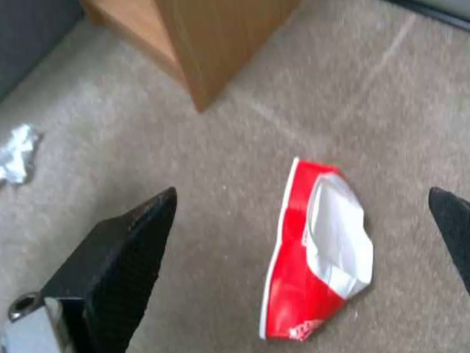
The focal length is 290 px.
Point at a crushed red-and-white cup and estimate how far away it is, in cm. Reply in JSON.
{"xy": [314, 253], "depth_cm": 25.9}
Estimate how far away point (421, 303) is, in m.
0.29
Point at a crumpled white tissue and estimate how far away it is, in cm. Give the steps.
Pixel: (15, 154)
Edges: (8, 184), (21, 124)
Span in pixels = √((21 - 8)² + (184 - 124)²) = 61 px
Physical span ≈ 11.1 cm
Distance from the camera = focal length × physical span / span in pixels = 290 × 11.1 / 61 = 52.8 cm
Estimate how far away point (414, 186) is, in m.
0.34
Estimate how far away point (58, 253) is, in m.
0.40
